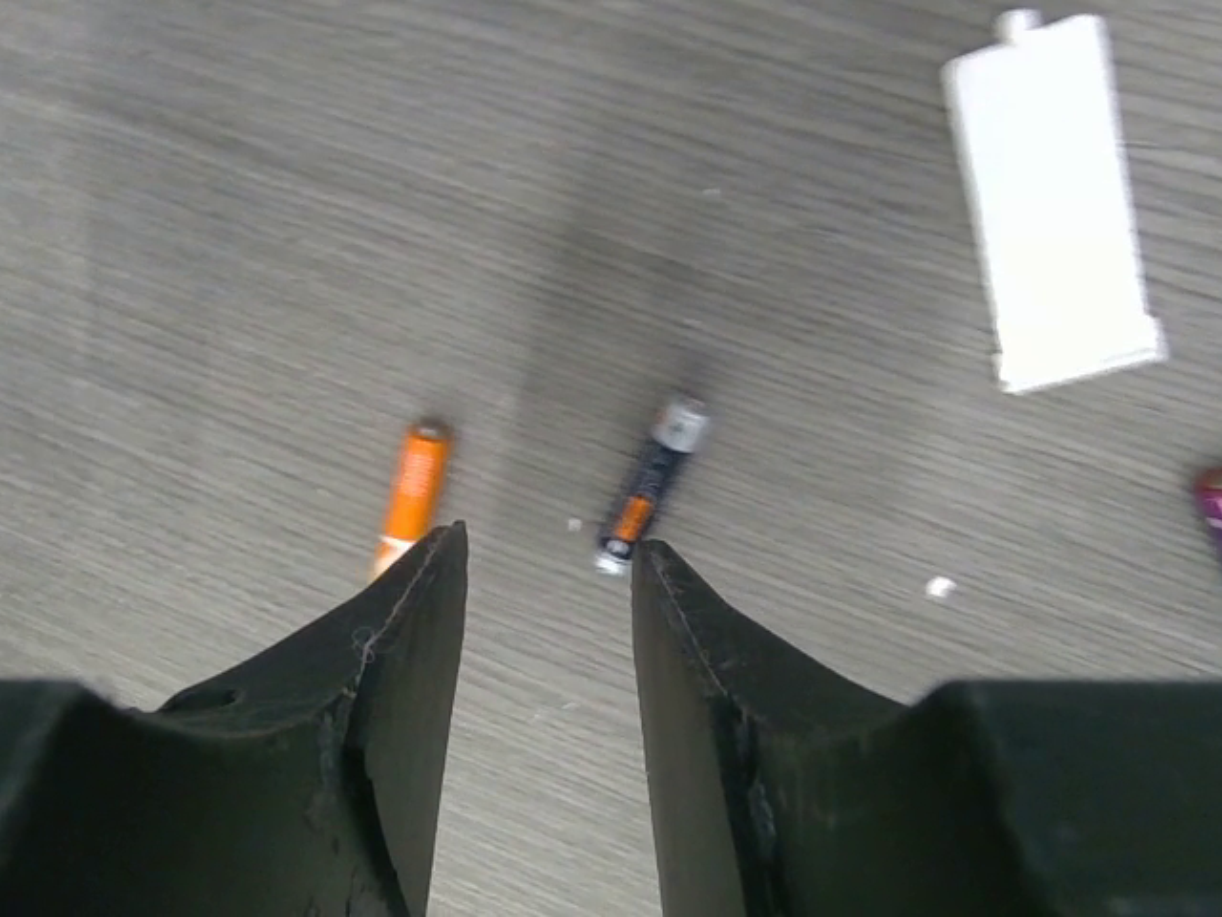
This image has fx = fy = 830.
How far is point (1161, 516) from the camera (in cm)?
16.2
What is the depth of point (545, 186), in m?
0.17
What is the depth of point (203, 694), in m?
0.08
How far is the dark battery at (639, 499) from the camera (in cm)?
18.3
